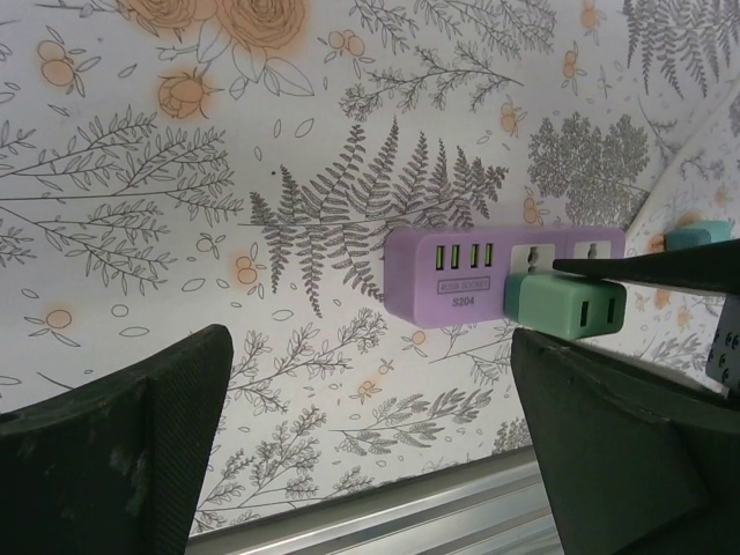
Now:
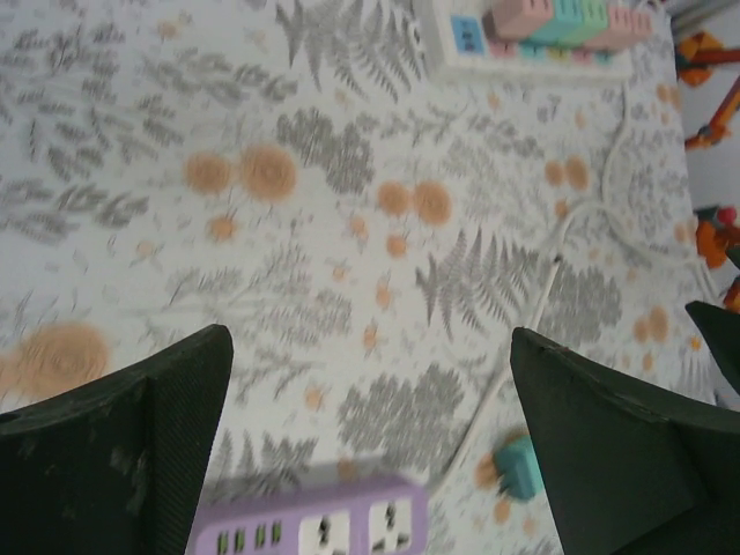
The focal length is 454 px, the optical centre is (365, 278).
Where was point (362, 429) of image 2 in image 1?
[551, 168]
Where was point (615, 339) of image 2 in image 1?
out of view
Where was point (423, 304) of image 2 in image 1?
[626, 40]
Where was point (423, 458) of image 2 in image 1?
[602, 219]
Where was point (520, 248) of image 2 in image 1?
out of view
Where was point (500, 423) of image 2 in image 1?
[676, 203]
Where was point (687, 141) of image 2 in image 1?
out of view
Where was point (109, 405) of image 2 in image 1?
on the gripper
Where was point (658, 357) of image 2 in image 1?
out of view
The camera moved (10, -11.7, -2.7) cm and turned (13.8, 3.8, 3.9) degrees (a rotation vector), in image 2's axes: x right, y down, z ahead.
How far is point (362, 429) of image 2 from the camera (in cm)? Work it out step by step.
Same point in image 1: (551, 168)
Lens distortion: small
With the camera's turn undone = (551, 168) rotated by (-13.8, -3.8, -3.9) degrees = (508, 270)
Shift in y = 270 - 429 = -159 px
Pixels from centre = 270 - 278 = -8 px
Depth = (focal length · move down - pixels from centre · move ahead) / shift = (454 · (-11.7) - (-8) · (-2.7)) / (-159) = (-5311.8 - 21.6) / (-159) = -5333.4 / (-159) = 33.5 cm
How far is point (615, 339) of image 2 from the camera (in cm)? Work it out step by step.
Same point in image 1: out of view, so can't triangulate
Depth ≈ 50.8 cm
